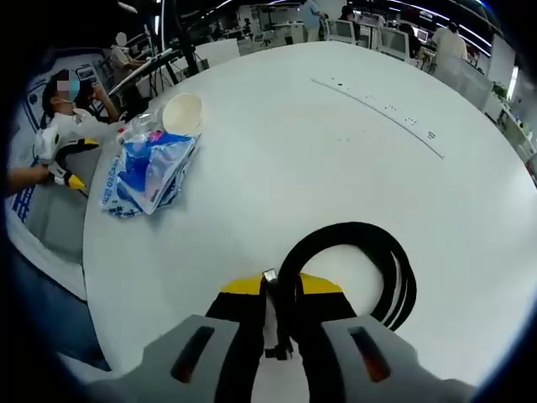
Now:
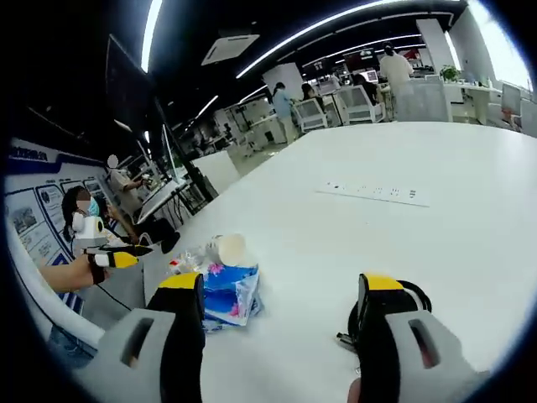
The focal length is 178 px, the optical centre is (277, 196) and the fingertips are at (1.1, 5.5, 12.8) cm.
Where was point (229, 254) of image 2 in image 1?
[181, 122]
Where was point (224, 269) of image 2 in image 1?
[162, 137]
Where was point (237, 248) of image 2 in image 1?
[190, 114]
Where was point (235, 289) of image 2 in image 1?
[150, 156]
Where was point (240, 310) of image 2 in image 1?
[149, 189]
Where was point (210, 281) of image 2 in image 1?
[142, 150]
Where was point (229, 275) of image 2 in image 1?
[161, 143]
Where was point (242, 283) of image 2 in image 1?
[162, 150]
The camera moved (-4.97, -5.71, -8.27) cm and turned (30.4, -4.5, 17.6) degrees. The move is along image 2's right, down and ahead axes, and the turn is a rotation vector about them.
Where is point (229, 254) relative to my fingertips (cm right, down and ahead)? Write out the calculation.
In image 1: (181, 122)
Lens distortion: too large to triangulate
Depth by eye ≈ 33.6 cm
Right of the camera ≈ -9.7 cm
Down from the camera ≈ 11.8 cm
From the fingertips = (right, down, depth) − fingertips = (-9.7, 11.8, 33.6) − (1.1, 5.5, 12.8) = (-10.8, 6.3, 20.8) cm
Between the fingers? no
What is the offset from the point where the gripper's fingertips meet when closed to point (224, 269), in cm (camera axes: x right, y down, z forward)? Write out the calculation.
In image 1: (162, 137)
Lens distortion: too large to triangulate
Depth by eye ≈ 30.7 cm
Right of the camera ≈ -10.1 cm
Down from the camera ≈ 14.0 cm
From the fingertips = (right, down, depth) − fingertips = (-10.1, 14.0, 30.7) − (1.1, 5.5, 12.8) = (-11.2, 8.5, 17.9) cm
Between the fingers? no
